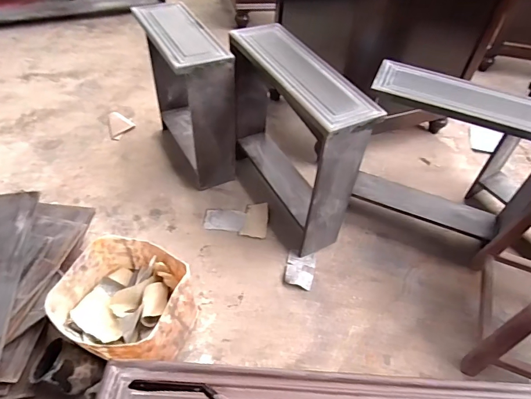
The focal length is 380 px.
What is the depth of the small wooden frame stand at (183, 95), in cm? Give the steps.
Edges: (175, 2), (224, 183)
Real size ≈ 51.0 cm
Size in pixels = √((224 - 175)² + (183 - 2)²) = 188 px
Depth = focal length × real size / size in pixels = 380 × 51.0 / 188 = 103.1 cm
